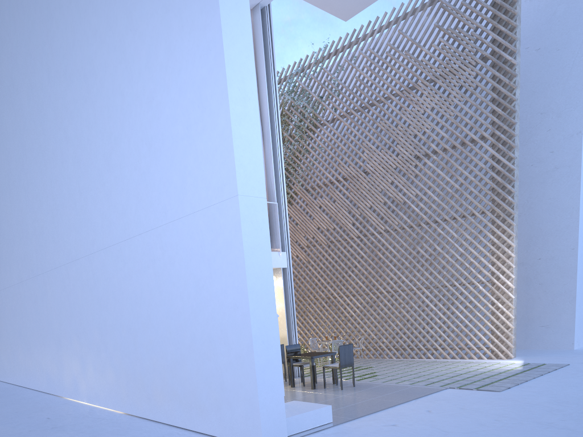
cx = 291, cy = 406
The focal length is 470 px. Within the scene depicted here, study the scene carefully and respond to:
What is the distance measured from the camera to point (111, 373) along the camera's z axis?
4193mm

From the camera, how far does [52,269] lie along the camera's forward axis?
4.82m

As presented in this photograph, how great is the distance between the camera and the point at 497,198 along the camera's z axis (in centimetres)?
518

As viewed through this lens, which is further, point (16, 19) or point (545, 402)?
point (16, 19)

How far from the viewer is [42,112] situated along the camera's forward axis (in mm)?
4182

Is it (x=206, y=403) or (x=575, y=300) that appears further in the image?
(x=575, y=300)

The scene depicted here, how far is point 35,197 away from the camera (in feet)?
15.7

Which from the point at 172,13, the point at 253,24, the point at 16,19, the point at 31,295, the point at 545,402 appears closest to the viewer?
the point at 172,13

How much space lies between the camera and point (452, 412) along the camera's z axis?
323 cm

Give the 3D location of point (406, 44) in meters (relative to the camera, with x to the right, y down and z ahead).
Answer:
(1.36, -4.29, 5.54)

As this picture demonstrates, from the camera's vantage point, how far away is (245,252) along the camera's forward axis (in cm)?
250

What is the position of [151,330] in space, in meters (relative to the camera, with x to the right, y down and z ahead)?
(-1.03, -0.56, 3.46)

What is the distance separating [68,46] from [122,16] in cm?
95

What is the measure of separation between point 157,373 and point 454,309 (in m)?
3.86

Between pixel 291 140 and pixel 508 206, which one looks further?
pixel 291 140

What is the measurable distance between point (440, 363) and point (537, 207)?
2.34 m

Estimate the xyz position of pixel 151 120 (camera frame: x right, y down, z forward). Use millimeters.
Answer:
(-864, -1772, 2897)

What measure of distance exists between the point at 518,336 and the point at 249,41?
5.18m

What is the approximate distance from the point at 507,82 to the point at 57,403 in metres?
5.85

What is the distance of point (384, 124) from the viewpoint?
230 inches

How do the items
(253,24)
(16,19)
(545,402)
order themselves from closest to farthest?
1. (545,402)
2. (16,19)
3. (253,24)

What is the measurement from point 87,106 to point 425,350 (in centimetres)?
444

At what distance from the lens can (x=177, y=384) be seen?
3331mm
